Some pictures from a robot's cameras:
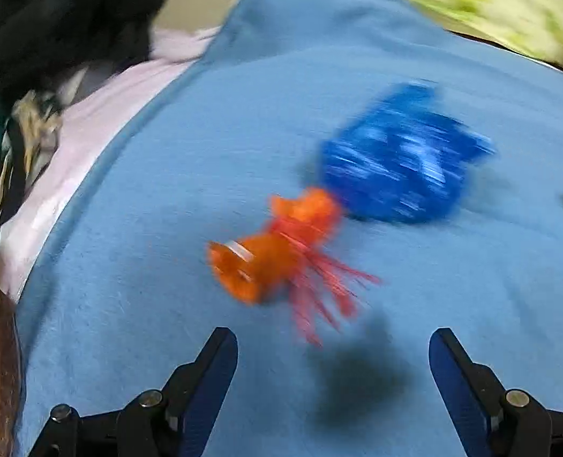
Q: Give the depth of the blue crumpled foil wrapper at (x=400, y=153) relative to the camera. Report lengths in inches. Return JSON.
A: {"answer_in": 6.3}
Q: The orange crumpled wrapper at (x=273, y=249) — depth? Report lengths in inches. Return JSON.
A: {"answer_in": 6.1}
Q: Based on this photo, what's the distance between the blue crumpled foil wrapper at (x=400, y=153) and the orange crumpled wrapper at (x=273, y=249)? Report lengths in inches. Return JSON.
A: {"answer_in": 3.2}
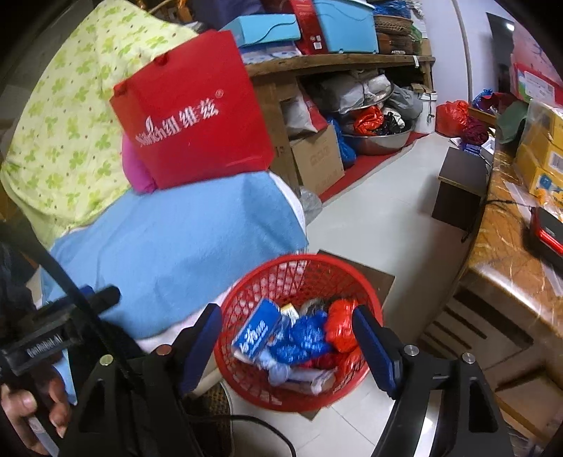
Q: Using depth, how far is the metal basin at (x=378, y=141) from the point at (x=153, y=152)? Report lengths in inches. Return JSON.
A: {"answer_in": 45.0}
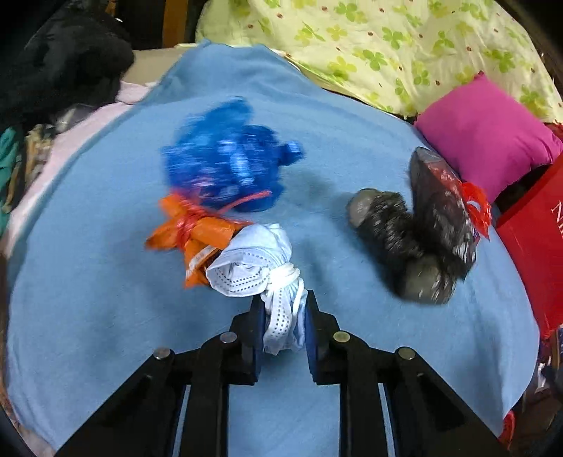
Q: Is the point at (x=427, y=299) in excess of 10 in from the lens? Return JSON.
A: {"answer": false}
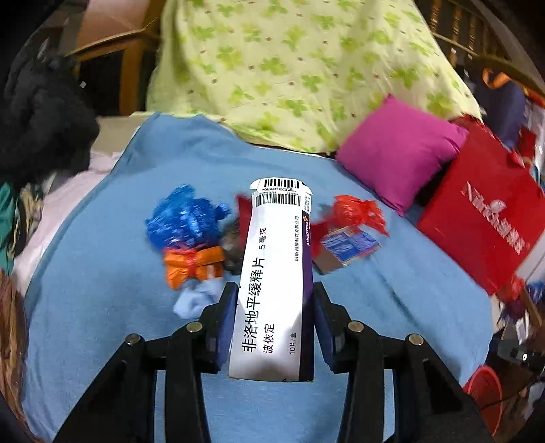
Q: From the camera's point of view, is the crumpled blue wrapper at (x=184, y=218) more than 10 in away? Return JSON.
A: {"answer": false}
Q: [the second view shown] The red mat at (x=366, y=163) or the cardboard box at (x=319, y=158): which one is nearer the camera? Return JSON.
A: {"answer": "cardboard box"}
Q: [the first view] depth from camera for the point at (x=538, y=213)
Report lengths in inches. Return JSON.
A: {"answer_in": 7.6}
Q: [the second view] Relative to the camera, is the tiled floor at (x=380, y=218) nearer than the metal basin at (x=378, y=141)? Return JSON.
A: {"answer": true}
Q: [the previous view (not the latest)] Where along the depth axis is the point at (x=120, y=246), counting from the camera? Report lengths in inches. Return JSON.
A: {"answer_in": 5.3}
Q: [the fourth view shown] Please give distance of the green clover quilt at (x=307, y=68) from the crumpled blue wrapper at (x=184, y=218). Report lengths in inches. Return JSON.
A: {"answer_in": 36.7}
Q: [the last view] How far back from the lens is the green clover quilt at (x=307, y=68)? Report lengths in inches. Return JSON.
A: {"answer_in": 28.4}
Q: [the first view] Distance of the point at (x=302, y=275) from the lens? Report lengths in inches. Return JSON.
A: {"answer_in": 7.0}
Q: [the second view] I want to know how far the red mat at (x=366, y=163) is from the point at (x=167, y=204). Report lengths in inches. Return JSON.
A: {"answer_in": 42.0}
